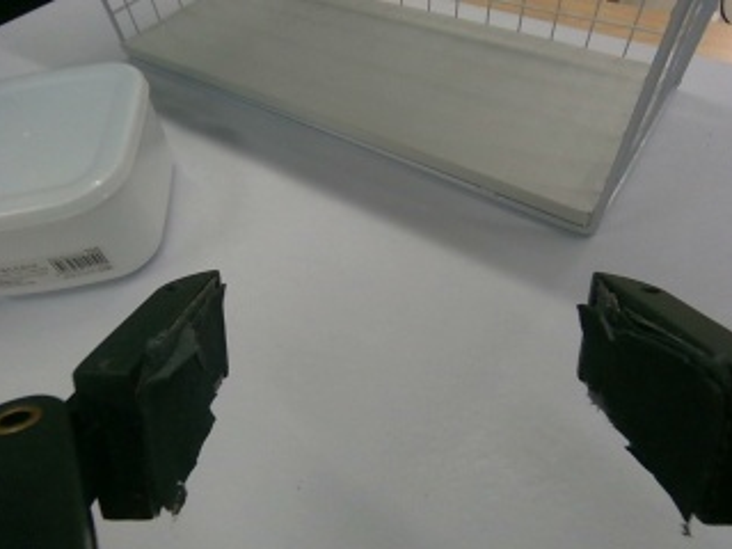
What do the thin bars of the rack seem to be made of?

Metal wire

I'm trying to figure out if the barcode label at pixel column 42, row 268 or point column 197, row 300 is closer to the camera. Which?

That would be point column 197, row 300.

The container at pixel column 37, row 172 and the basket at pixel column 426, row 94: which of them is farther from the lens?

The basket lies farther out.

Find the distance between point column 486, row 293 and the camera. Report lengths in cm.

The camera is 24.6 cm from point column 486, row 293.

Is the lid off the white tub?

No, the lid is on the tub.

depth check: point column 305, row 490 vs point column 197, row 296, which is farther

Point column 305, row 490 is farther.

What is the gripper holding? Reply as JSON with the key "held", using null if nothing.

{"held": null}

